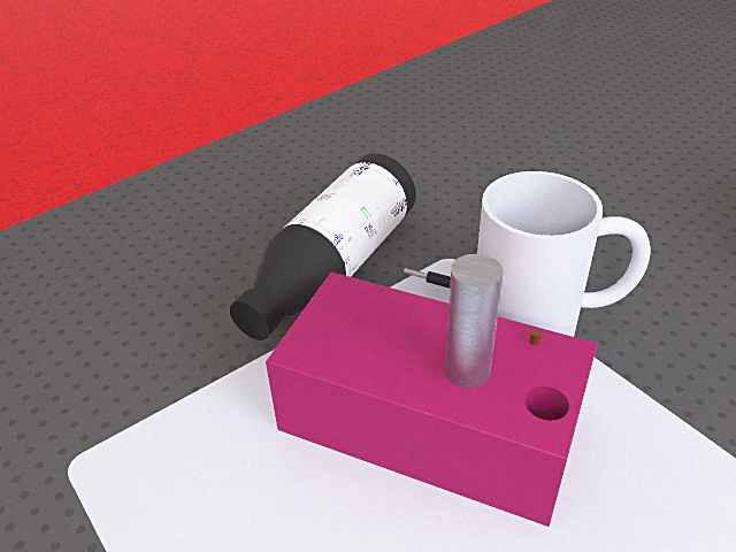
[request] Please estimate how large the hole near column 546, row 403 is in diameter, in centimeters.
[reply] 2.1 cm
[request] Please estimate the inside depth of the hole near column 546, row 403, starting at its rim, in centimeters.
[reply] 1.9 cm
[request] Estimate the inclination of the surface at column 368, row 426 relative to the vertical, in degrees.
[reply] 0°
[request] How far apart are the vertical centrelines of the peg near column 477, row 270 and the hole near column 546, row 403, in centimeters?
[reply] 4.2 cm
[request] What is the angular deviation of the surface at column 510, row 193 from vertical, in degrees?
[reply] 0°
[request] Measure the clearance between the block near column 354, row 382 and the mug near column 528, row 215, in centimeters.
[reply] 2.2 cm
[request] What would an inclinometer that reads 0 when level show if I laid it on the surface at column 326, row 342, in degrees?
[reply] 0°
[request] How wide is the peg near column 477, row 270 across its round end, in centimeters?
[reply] 2.3 cm
